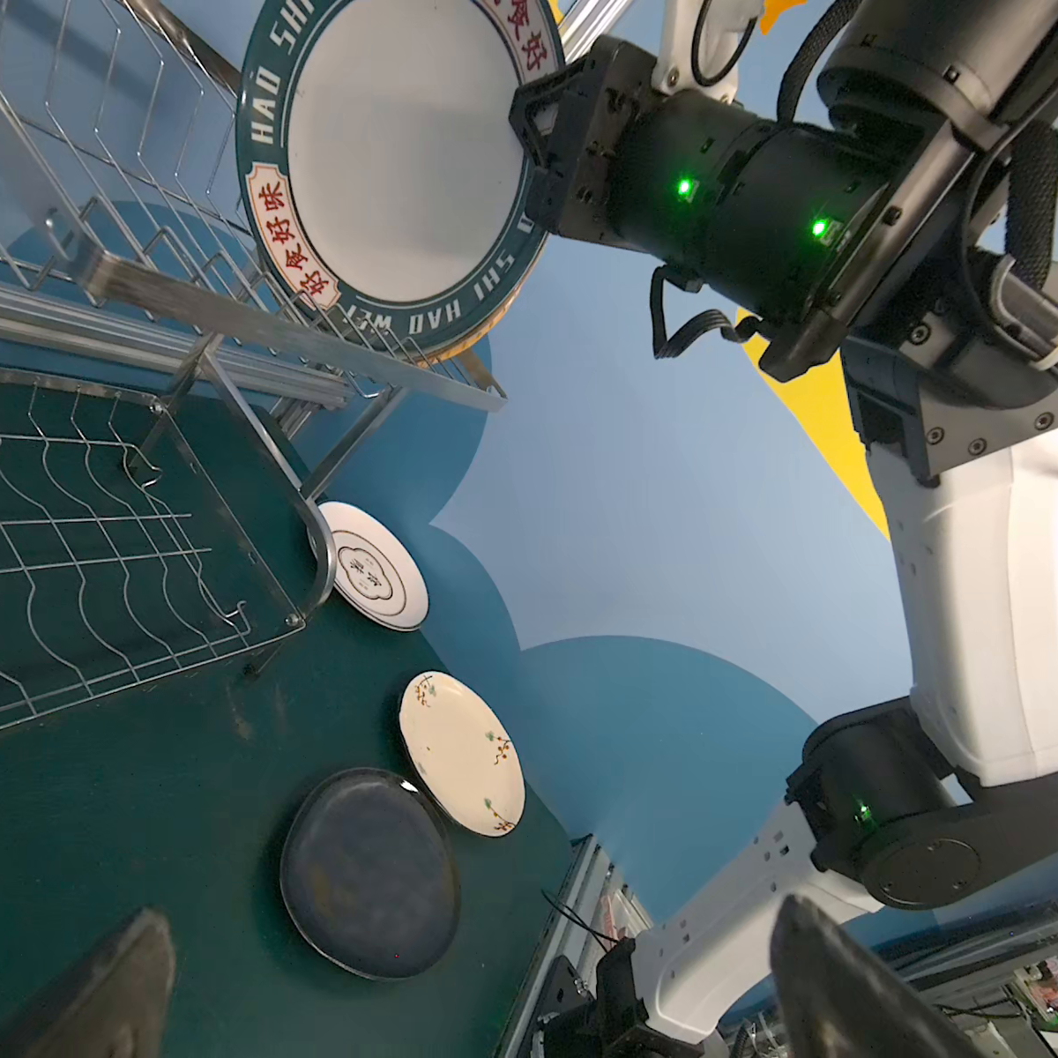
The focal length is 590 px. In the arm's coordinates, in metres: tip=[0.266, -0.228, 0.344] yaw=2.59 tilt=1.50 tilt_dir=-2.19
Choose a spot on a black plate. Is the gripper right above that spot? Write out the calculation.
Black plate: at (369, 879)
Going straight down, the gripper lands: below the picture
Offset right in the picture ≈ 0.192 m
Offset up in the picture ≈ 0.249 m
Picture right, in the arm's axes = (cos(yaw), sin(yaw)) = (cos(2.59), sin(2.59)) = (-0.852, 0.524)
Picture up, in the arm's axes = (-sin(yaw), cos(yaw)) = (-0.524, -0.852)
Move = offset right × picture right + offset up × picture up = 0.192 × (-0.852, 0.524) + 0.249 × (-0.524, -0.852) = (-0.294, -0.112) m
Goal = tip + move = (0.266, -0.228) + (-0.294, -0.112) = (-0.028, -0.340) m
Length of the move = √((-0.294)² + (-0.112)²) = 0.315 m
Lined up (within 0.02 m)? 0.315 ≥ 0.02, so no
